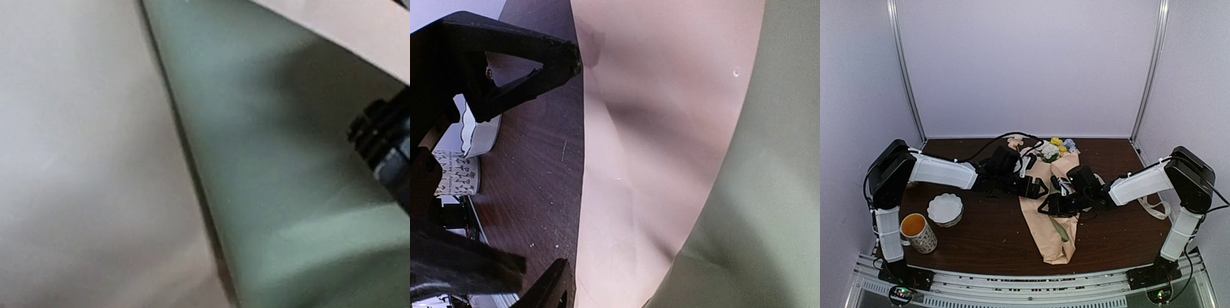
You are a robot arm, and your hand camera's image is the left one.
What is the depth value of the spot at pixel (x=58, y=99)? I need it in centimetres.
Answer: 12.1cm
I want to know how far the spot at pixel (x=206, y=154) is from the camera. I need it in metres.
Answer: 0.135m
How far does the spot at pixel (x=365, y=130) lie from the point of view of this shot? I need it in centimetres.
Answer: 8.6cm
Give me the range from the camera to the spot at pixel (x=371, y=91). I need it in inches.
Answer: 4.2in
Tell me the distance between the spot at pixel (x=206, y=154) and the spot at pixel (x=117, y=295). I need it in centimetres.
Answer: 5.4cm
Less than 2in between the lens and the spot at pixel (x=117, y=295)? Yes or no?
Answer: no
